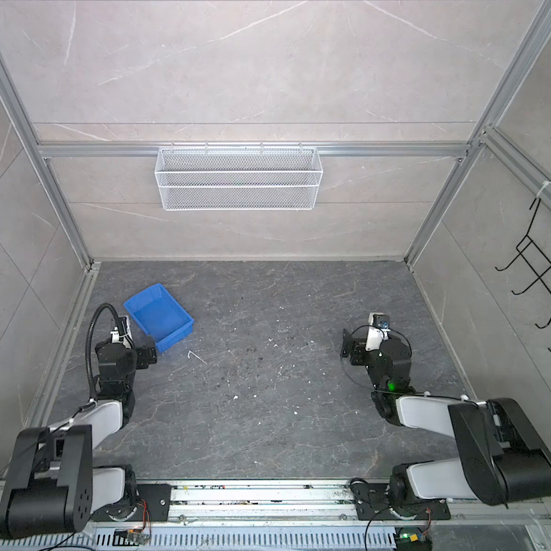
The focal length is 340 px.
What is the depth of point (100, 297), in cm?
112.7
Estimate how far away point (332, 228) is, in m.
1.17
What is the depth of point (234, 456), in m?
0.81
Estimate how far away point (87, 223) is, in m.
1.16
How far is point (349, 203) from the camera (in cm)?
108.8
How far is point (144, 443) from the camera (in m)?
0.83
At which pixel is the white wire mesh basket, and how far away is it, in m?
(298, 184), 0.901 m
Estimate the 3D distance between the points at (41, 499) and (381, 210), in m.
1.12
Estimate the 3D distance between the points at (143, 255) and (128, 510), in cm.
82.0
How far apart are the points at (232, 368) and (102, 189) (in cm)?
67.5
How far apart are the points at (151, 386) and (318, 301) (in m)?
0.59
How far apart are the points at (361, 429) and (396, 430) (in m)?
0.09
